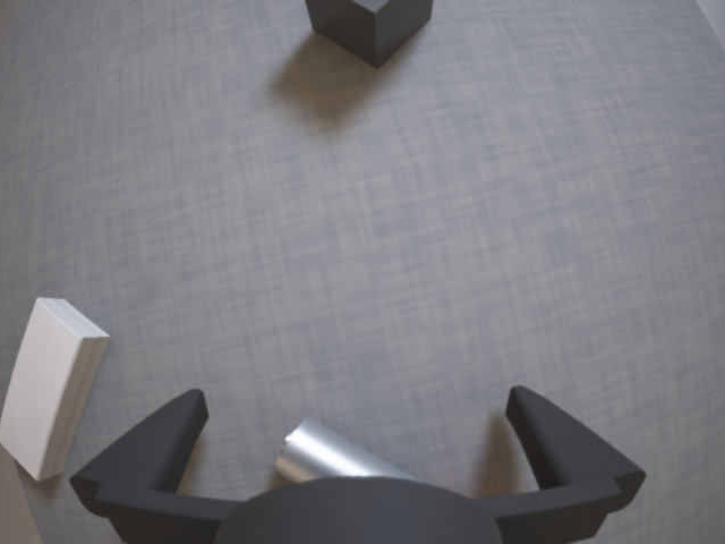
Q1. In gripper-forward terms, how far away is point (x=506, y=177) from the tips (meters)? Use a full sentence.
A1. Measured along the approach axis, the fingertips are short of point (x=506, y=177) by 0.041 m.

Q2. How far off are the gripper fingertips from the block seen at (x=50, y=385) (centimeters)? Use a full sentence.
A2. Distance from the claw tips to the block seen at (x=50, y=385) is estimated at 11.5 cm.

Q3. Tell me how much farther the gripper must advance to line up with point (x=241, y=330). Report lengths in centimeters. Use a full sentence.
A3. To be level with point (x=241, y=330), the gripper must still advance 2.3 cm.

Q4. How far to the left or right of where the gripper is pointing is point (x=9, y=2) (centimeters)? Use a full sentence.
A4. Measured sideways from the fingers, the position of point (x=9, y=2) is 23.7 cm left.

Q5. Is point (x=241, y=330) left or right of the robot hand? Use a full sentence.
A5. The lateral correction needed for point (x=241, y=330) is to the left.

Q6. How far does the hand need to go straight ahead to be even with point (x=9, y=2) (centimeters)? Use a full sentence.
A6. The approach depth from the fingertips to point (x=9, y=2) is about 13.2 cm.

